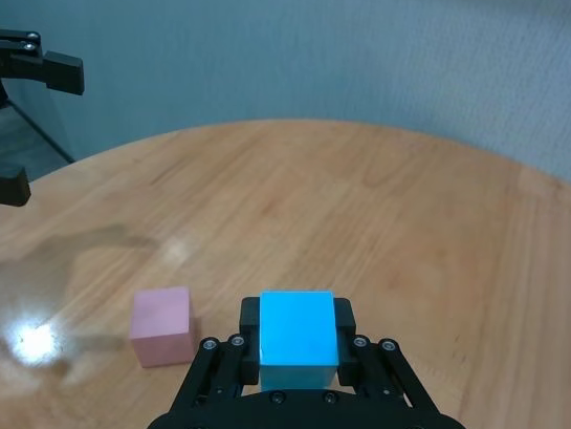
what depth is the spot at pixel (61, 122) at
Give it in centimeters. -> ~141 centimeters.
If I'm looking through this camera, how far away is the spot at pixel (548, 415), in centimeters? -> ~21 centimeters.
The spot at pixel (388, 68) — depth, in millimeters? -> ~425 millimeters.
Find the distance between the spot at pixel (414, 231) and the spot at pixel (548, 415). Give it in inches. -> ~5 inches.
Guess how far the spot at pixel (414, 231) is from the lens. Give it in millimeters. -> ~308 millimeters.
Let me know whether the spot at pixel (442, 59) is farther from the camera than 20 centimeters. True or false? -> True.
